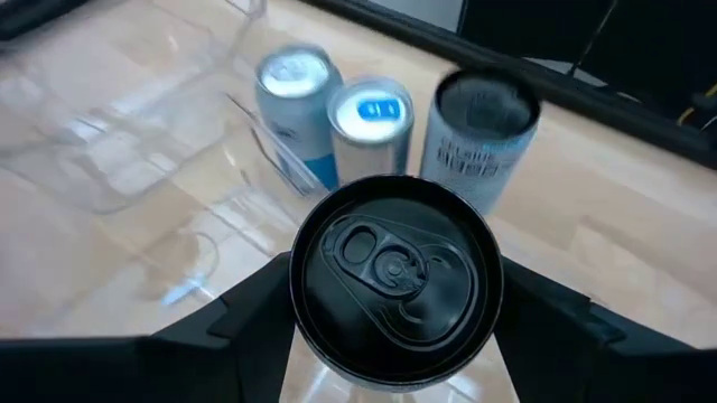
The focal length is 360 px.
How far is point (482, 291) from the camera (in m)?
0.089
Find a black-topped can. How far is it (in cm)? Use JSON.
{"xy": [397, 270], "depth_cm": 9.0}
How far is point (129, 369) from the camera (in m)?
0.037
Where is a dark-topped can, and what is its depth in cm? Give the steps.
Pixel: (484, 113)
Edge pixels: (430, 106), (520, 157)
Span in pixels = √((520 - 430)² + (157 - 106)²) = 103 px
True span ≈ 5.3 cm
Distance = focal length · true span / span in pixels = 360 · 5.3 / 103 = 18.5 cm
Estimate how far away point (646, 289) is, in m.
0.287
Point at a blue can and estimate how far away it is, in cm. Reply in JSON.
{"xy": [297, 73], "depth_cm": 25.2}
